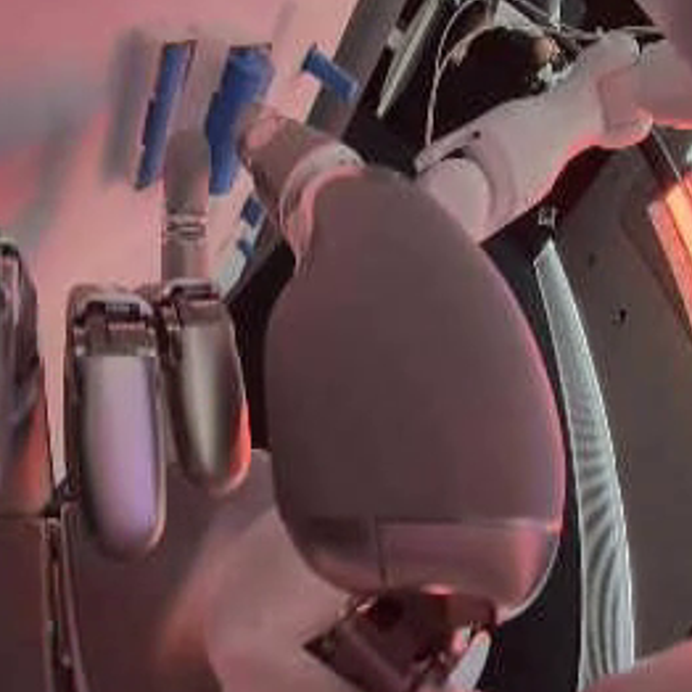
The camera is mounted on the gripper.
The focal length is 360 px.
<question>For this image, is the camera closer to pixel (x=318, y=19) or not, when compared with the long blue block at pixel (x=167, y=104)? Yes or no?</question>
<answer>No.</answer>
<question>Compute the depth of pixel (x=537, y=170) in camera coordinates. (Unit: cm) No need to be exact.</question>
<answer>41</answer>
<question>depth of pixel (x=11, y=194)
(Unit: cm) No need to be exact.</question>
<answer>7</answer>
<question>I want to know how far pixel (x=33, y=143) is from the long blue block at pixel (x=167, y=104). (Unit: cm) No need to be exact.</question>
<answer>5</answer>
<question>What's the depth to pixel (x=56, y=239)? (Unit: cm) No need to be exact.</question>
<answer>10</answer>
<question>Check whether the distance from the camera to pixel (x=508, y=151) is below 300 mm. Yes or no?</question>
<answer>No.</answer>
